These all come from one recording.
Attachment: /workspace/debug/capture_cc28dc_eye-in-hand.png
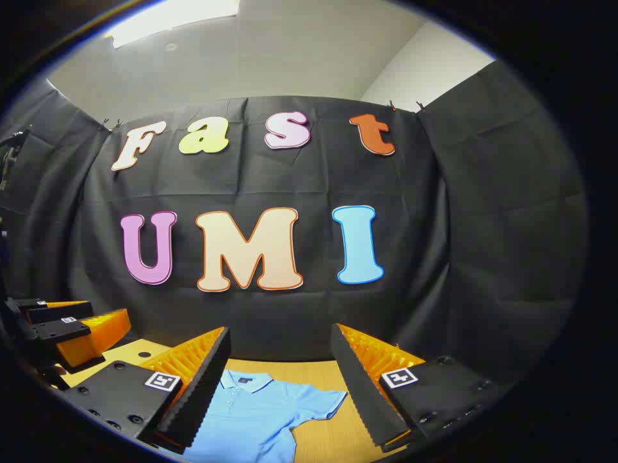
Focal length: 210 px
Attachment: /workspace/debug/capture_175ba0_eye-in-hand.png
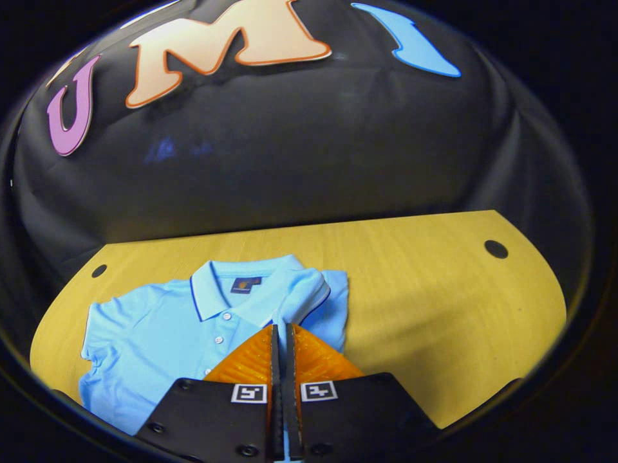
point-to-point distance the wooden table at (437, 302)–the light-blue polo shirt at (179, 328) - 32 centimetres
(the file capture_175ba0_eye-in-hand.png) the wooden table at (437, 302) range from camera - 21 centimetres
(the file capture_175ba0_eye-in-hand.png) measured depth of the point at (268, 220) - 38 centimetres
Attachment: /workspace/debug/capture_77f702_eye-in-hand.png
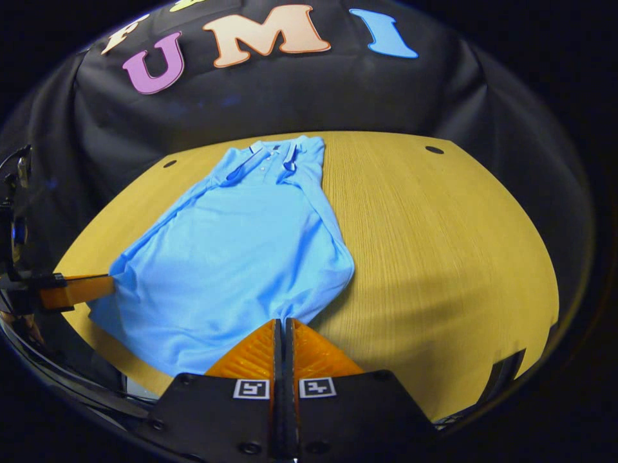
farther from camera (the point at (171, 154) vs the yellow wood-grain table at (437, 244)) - the point at (171, 154)
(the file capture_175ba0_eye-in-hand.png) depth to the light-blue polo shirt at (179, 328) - 19 centimetres
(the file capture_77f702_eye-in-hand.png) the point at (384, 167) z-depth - 39 centimetres
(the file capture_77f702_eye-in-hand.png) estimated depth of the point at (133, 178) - 64 centimetres
